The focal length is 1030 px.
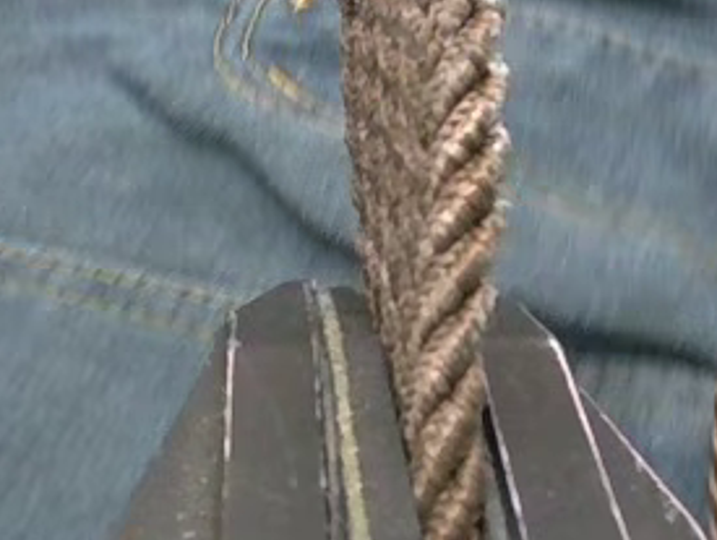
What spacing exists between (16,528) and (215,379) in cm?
11.4

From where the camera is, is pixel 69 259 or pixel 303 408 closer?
pixel 303 408

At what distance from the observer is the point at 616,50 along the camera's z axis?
20.8cm

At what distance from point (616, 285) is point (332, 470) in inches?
4.73

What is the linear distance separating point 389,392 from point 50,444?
0.403 feet

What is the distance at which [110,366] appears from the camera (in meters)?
0.183

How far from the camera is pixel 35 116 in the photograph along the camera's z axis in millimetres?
216

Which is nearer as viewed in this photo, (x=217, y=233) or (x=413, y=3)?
(x=413, y=3)

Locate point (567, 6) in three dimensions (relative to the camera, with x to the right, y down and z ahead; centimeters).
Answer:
(4.2, -5.4, 21.6)

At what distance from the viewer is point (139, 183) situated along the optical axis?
0.677 feet

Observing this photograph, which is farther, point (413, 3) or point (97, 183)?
point (97, 183)

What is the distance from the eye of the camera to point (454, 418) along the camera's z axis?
0.063 meters

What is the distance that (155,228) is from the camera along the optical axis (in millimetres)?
200

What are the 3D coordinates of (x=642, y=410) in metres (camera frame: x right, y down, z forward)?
(0.045, 0.022, 0.165)

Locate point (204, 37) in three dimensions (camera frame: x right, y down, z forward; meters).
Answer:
(-0.034, -0.050, 0.222)

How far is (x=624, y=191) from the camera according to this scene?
0.619 ft

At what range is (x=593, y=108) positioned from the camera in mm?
200

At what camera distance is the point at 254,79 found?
0.211m

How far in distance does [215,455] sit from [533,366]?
0.023 metres

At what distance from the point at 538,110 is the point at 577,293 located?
0.042m

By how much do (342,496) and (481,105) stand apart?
0.027 metres
